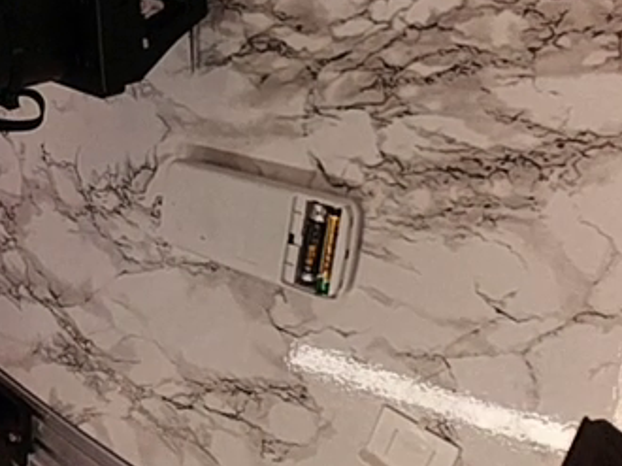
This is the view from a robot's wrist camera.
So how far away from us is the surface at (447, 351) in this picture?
31.3 centimeters
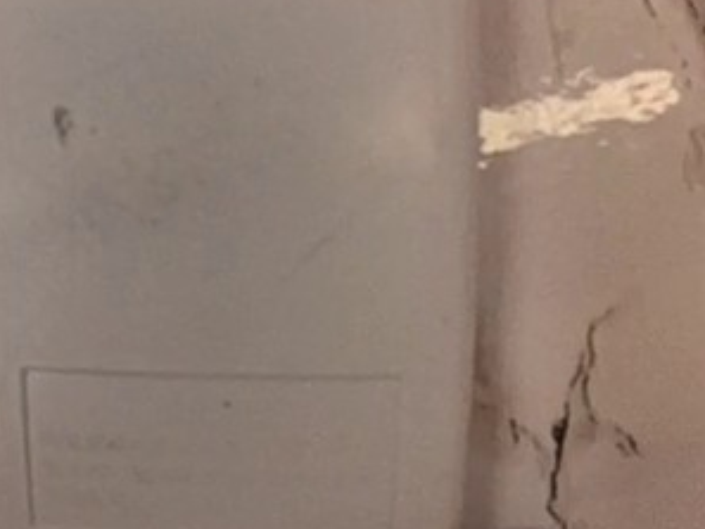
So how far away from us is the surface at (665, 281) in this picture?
10.1 centimeters
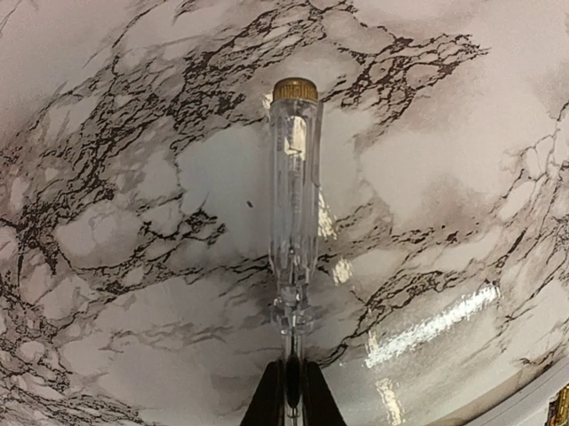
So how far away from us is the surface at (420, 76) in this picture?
9.0 centimeters
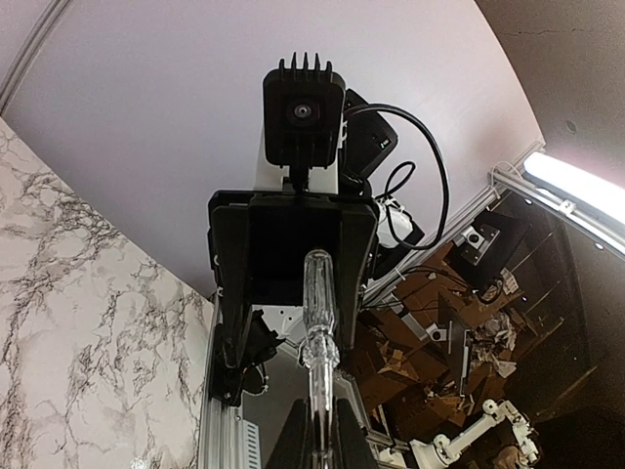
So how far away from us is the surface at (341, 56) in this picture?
58.8 centimeters
